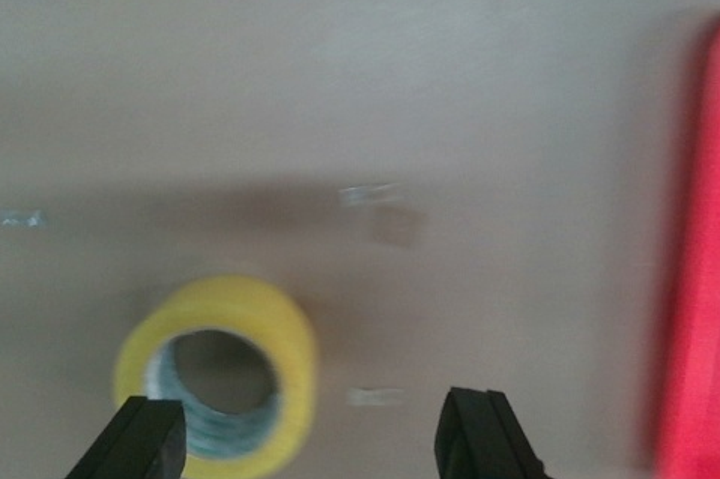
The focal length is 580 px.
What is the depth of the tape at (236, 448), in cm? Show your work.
True size: about 11.0 cm
Opposite edges: (162, 305), (296, 451)
Size in the image = sqrt((296 - 162)^2 + (451 - 305)^2) = 198 px
Distance from the camera = focal length * true size / size in the image = 580 * 11.0 / 198 = 32.2 cm
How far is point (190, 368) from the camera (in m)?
0.37
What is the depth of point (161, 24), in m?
0.33
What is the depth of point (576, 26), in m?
0.33
